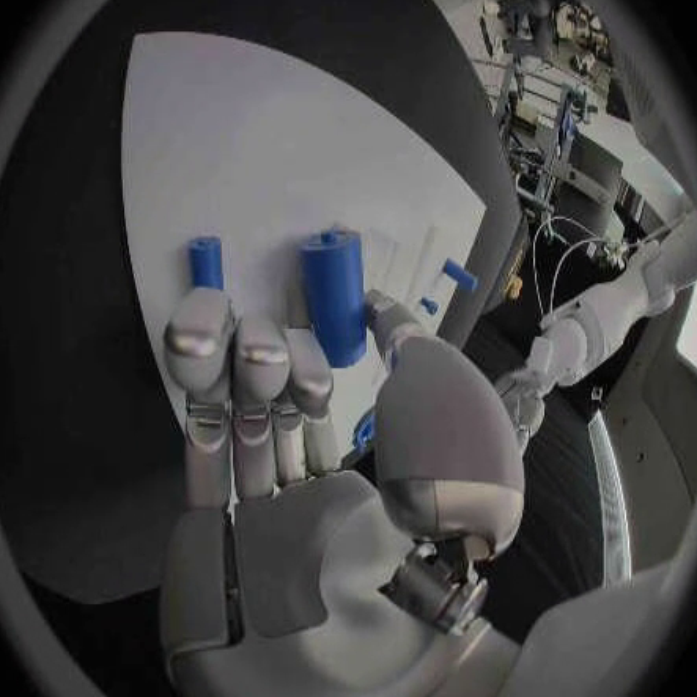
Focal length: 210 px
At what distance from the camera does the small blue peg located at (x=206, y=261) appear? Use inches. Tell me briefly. Roughly 2.7 inches from the viewpoint.
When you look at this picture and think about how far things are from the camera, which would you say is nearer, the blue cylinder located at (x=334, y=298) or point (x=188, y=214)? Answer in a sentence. The nearer one is point (x=188, y=214).
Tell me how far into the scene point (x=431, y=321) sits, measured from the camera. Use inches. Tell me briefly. 12.2 inches.
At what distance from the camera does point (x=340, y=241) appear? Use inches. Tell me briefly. Depth: 4.0 inches.
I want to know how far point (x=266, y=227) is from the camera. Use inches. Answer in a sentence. I'd estimate 3.8 inches.
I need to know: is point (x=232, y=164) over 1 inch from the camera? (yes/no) Yes
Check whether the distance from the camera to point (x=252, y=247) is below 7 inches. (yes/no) Yes
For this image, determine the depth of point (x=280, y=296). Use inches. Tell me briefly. Roughly 4.8 inches from the viewpoint.
